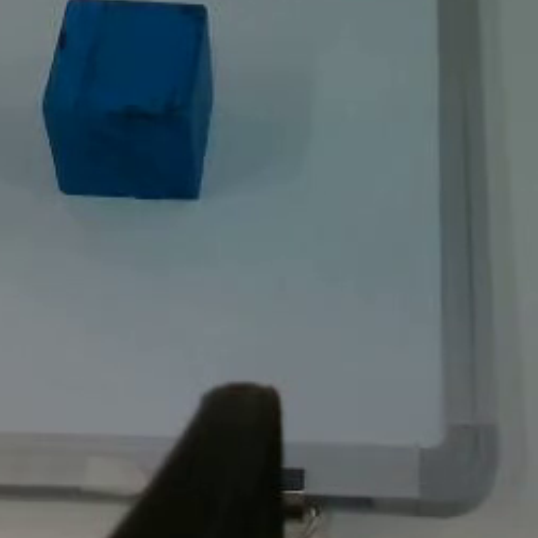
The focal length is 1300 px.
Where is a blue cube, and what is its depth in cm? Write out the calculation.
Position in the image: (129, 99)
Edges: (123, 196), (132, 1)
Span in pixels = sqrt((132 - 123)^2 + (196 - 1)^2) = 195 px
Real span ≈ 6.8 cm
Depth = focal length * real span / span in pixels = 1300 * 6.8 / 195 = 45.3 cm
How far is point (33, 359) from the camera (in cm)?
42.5
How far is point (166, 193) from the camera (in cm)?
46.0
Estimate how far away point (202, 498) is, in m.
0.093
